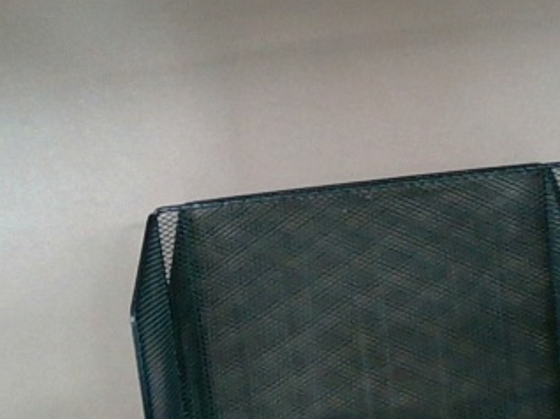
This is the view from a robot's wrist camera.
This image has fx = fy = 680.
the spot at pixel <351, 293> distance from lens: 45 cm
the spot at pixel <120, 226> camera distance: 46 cm
viewer distance to the spot at pixel <555, 240>: 43 cm
